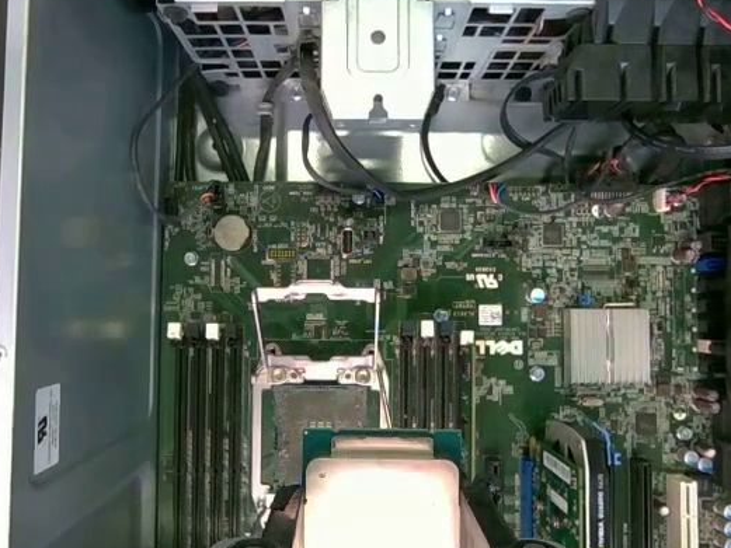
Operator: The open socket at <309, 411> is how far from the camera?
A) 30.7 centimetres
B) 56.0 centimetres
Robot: A
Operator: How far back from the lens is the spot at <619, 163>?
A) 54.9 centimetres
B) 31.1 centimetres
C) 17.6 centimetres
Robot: B
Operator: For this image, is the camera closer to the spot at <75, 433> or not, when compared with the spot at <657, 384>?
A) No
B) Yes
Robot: B
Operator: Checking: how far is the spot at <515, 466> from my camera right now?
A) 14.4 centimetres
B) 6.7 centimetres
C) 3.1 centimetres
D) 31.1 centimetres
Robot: D
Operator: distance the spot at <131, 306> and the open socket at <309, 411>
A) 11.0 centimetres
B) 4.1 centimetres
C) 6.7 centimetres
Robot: A
